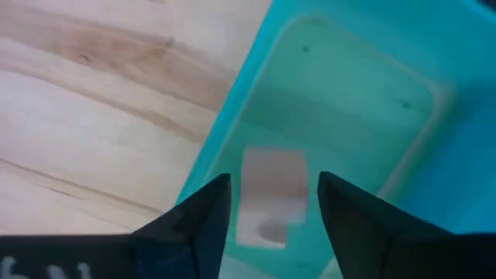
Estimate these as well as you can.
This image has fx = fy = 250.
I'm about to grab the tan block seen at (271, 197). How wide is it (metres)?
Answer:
0.028 m
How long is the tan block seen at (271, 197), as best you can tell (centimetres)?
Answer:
4.6 cm
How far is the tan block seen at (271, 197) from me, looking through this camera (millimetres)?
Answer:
104 mm
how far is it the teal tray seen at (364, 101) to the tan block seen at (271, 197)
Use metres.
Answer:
0.096 m
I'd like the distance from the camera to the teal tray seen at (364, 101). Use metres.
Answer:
0.158 m
